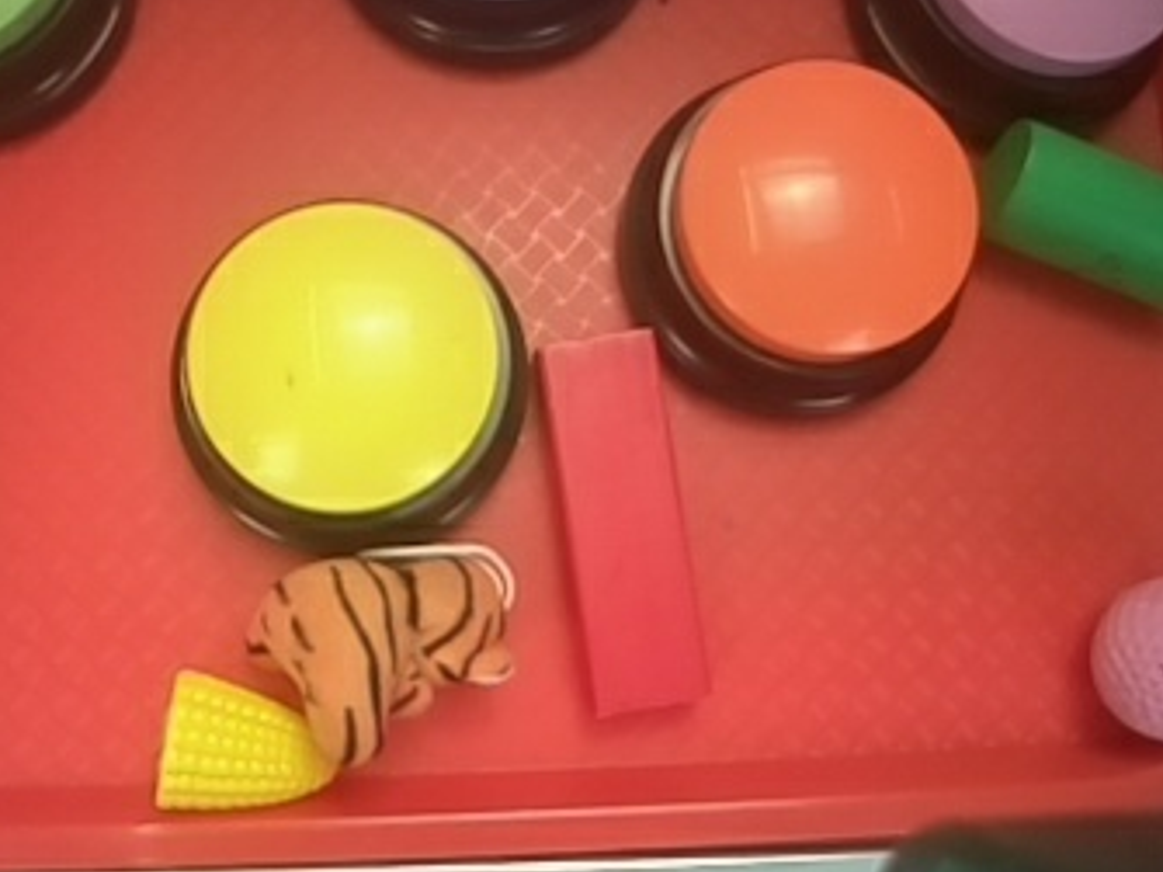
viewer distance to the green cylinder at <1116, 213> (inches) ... 11
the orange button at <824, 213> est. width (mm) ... 74
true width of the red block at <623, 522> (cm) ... 3
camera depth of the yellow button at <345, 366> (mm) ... 257
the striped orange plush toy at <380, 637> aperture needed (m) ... 0.04
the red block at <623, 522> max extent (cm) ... 9
